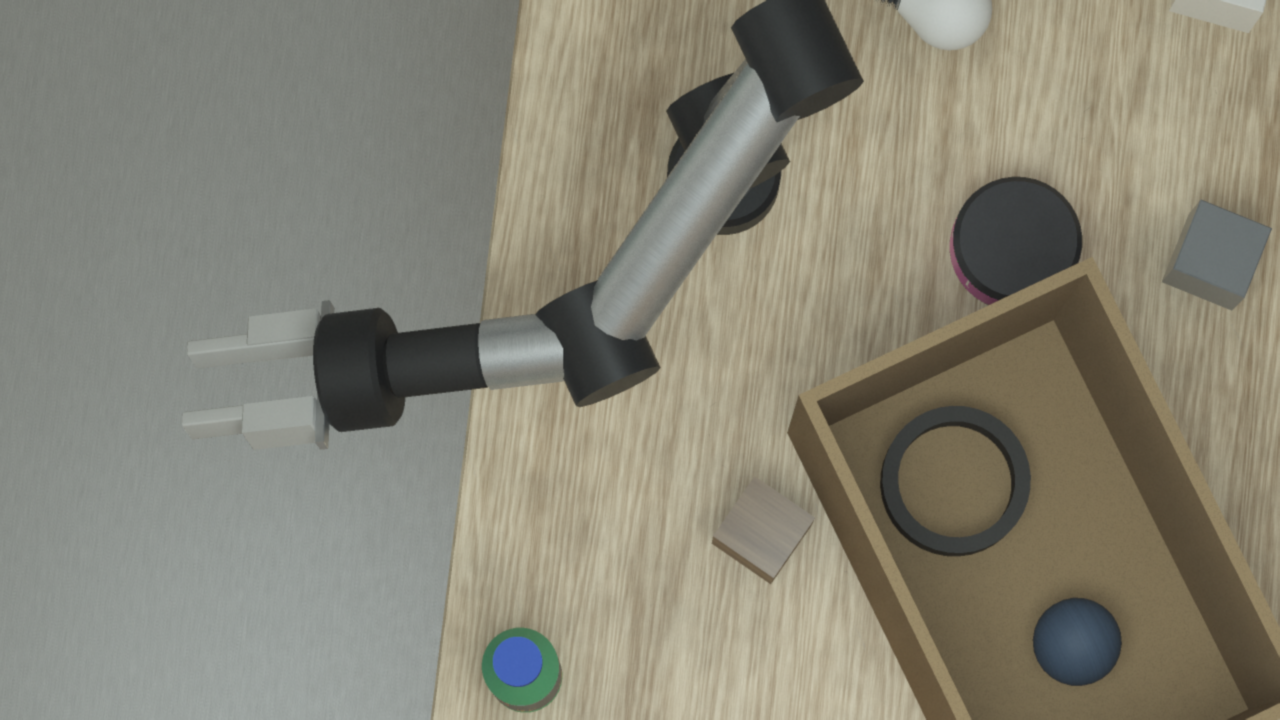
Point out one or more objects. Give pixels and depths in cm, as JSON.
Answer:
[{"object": "cube", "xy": [1216, 255], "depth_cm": 214.8}, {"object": "block", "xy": [762, 530], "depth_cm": 212.4}]

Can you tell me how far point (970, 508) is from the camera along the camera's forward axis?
2170 millimetres

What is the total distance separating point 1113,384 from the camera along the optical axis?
209.7 centimetres

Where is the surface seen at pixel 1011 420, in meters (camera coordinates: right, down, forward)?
(0.245, 0.040, 2.179)

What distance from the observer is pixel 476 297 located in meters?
2.93

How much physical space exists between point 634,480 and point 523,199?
0.20 m

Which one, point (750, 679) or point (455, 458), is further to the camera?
point (455, 458)

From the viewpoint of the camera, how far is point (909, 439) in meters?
2.15

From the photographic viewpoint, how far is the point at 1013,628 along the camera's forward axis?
7.079ft

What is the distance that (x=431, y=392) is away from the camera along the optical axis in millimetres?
2052

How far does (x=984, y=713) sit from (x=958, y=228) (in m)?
0.32

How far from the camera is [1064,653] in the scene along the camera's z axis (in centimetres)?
210.3

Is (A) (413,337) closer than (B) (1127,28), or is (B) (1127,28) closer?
(A) (413,337)

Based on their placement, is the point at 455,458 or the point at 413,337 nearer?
the point at 413,337

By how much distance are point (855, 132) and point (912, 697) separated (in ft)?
1.24

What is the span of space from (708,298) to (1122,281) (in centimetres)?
27.5

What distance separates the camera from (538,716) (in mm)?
2152

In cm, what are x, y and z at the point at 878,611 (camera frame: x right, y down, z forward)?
(15.4, 16.2, 213.3)
